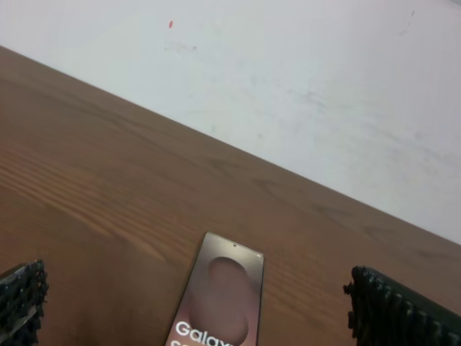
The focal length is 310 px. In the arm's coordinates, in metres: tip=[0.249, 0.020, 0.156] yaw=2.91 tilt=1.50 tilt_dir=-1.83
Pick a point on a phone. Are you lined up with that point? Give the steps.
Phone: pixel (216, 318)
Where the gripper would land if lowered straight down: below the image
Gap right in the image ≈ 0.072 m
Gap up in the image ≈ 0.108 m
Image right, in the arm's axes = (cos(yaw), sin(yaw)) = (cos(2.91), sin(2.91)) = (-0.973, 0.230)
Image up, in the arm's axes = (-sin(yaw), cos(yaw)) = (-0.230, -0.973)
Move = gap right × image right + gap up × image up = 0.072 × (-0.973, 0.230) + 0.108 × (-0.230, -0.973) = (-0.095, -0.089) m
Goal = tip + move = (0.249, 0.020) + (-0.095, -0.089) = (0.154, -0.069) m
Length of the move = √((-0.095)² + (-0.089)²) = 0.130 m
Lined up (within 0.02 m)? 0.130 ≥ 0.02, so no
